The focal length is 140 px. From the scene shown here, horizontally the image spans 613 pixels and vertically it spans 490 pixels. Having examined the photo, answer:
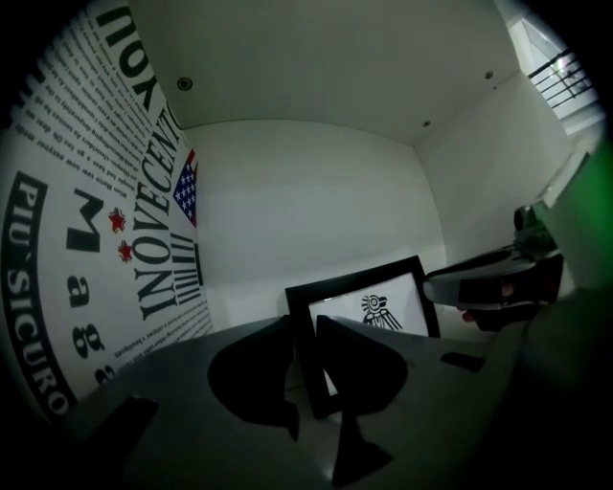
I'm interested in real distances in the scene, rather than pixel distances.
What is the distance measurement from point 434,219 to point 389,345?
24.1 centimetres

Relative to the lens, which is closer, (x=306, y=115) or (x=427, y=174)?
(x=306, y=115)

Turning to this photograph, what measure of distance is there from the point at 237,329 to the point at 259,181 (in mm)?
124

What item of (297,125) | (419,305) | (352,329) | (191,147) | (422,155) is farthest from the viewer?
(422,155)

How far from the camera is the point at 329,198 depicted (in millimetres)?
144

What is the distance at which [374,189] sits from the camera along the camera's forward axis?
0.16 m

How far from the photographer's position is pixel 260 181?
0.424ft

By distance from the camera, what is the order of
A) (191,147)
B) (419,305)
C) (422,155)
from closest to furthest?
(191,147) → (419,305) → (422,155)

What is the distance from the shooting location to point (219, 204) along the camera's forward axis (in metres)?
0.12

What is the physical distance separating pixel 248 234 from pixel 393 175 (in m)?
0.20

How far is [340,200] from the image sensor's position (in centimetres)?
14.7

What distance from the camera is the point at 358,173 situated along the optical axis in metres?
0.16

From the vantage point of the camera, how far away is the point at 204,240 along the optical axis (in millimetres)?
112

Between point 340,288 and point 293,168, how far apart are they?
0.12 meters

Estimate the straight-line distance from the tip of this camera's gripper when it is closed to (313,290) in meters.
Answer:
0.02

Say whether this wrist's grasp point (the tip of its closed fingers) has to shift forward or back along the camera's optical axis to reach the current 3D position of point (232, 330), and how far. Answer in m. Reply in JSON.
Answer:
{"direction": "back", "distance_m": 0.044}

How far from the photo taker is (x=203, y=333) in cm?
8.8

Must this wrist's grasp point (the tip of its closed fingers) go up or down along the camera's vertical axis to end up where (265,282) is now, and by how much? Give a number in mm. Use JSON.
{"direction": "up", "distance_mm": 20}

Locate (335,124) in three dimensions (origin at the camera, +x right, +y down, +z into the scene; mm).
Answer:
(41, -162, 160)

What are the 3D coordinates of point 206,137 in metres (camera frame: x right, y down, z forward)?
(-0.110, -0.120, 0.119)

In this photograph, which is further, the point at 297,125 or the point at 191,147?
the point at 297,125

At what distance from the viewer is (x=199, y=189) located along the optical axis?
115mm

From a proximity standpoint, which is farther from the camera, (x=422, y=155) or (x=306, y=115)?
(x=422, y=155)

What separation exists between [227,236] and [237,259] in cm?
2.2

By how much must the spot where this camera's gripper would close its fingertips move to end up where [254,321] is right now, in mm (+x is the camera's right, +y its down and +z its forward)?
(-53, 14, 4)

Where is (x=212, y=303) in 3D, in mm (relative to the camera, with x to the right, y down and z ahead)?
(-81, 51, 108)

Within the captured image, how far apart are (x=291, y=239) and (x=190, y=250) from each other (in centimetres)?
8.6
